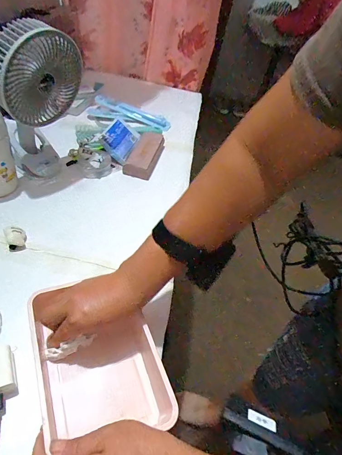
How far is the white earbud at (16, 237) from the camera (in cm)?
50.5
